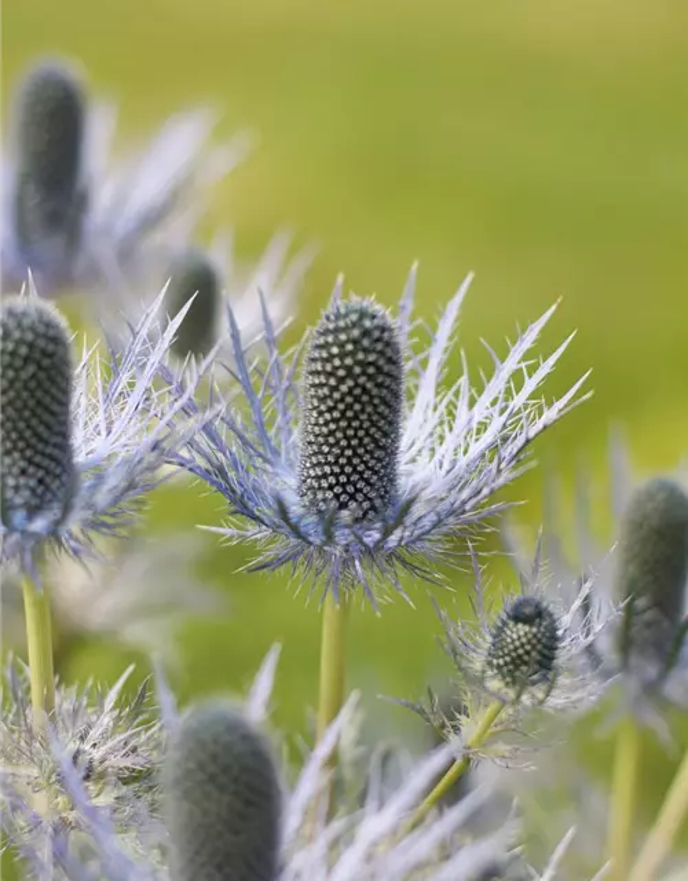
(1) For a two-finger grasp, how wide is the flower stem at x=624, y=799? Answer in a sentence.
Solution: The true width of the flower stem at x=624, y=799 is 0.5 cm.
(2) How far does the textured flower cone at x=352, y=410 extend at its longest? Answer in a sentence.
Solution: Measured end to end, the textured flower cone at x=352, y=410 is approximately 4.1 cm.
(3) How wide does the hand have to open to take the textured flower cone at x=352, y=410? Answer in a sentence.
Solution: The textured flower cone at x=352, y=410 has a width of 1.9 cm.
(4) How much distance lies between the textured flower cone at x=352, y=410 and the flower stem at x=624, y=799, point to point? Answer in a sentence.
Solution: The textured flower cone at x=352, y=410 and the flower stem at x=624, y=799 sit about 9.9 cm from each other.
